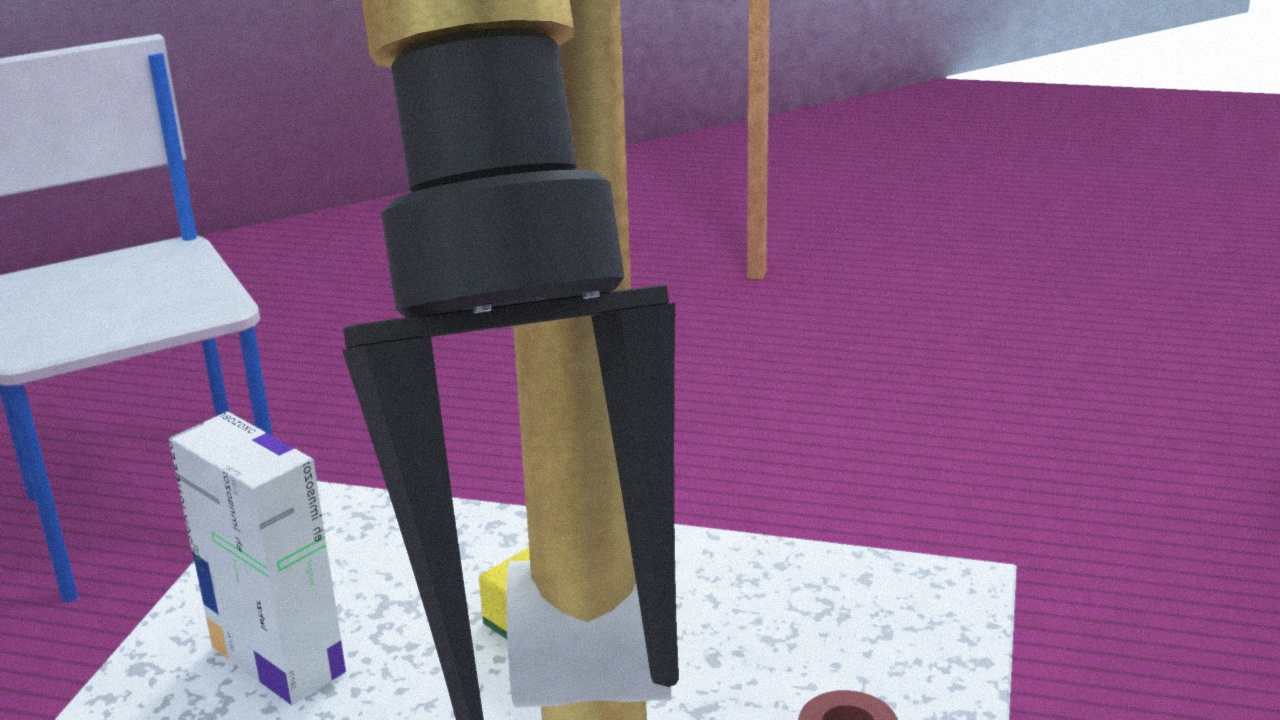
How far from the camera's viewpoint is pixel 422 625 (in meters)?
0.999

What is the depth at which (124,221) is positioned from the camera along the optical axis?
153.86 inches

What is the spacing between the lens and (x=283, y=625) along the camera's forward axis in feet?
2.964

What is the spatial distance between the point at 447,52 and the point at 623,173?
0.948 ft

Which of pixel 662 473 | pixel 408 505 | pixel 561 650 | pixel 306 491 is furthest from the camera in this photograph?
pixel 306 491

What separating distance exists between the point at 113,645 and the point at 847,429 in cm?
145.8

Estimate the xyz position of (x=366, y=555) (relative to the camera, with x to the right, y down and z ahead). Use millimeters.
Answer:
(-200, 143, 1073)

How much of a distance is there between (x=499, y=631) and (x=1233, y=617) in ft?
5.994

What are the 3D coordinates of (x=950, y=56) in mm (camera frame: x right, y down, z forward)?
(1071, -1047, 5070)

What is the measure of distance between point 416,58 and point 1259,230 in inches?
151.50

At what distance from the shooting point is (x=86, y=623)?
8.243 ft

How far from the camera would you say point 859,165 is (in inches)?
171.63

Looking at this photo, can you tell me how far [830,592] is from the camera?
3.341 feet

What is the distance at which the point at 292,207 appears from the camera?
412.2cm

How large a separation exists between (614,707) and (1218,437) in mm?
2465

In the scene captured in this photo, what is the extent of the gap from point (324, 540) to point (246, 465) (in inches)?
2.78

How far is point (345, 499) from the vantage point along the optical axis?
1141 millimetres

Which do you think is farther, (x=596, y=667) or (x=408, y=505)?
(x=596, y=667)

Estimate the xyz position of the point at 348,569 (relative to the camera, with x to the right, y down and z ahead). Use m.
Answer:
(-0.210, 0.151, 1.059)

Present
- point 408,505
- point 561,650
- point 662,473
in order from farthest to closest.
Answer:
point 561,650
point 662,473
point 408,505

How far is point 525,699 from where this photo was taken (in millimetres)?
758
